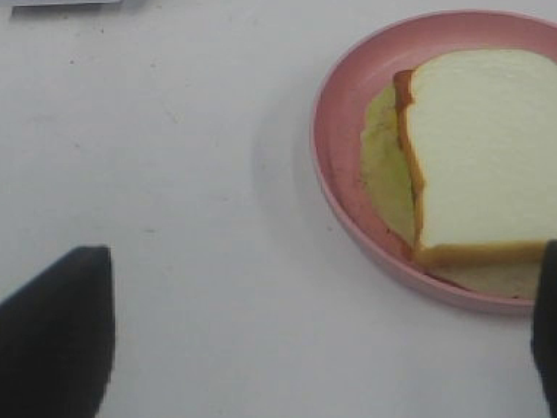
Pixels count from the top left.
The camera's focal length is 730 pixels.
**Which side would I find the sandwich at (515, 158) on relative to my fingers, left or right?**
Right, I think.

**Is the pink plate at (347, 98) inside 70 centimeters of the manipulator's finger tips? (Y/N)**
Y

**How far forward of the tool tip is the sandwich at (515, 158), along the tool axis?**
I'd say 240 millimeters.

